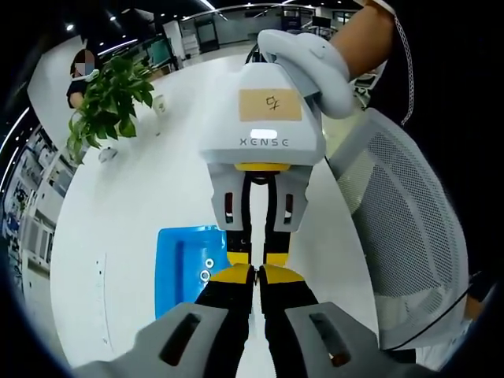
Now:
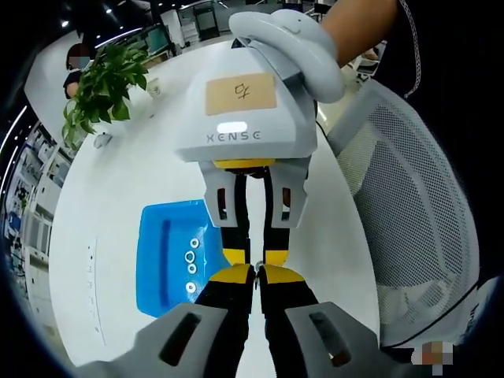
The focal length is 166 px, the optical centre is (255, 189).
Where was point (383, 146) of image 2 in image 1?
[380, 171]
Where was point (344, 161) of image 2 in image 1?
[344, 184]
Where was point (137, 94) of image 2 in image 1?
[143, 111]
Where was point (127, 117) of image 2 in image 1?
[133, 135]
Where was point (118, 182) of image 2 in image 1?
[126, 200]
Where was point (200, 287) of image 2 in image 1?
hidden
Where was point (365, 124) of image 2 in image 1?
[364, 151]
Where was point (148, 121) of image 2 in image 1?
[154, 139]
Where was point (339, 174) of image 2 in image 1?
[339, 198]
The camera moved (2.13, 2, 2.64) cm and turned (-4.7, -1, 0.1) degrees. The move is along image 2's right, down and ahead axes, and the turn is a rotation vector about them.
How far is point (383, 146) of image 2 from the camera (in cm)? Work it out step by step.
Same point in image 1: (380, 171)
Lens distortion: too large to triangulate
Estimated depth ≈ 23.1 cm
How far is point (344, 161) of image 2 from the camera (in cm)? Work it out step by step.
Same point in image 1: (344, 184)
Lens distortion: too large to triangulate
Estimated depth ≈ 31.6 cm
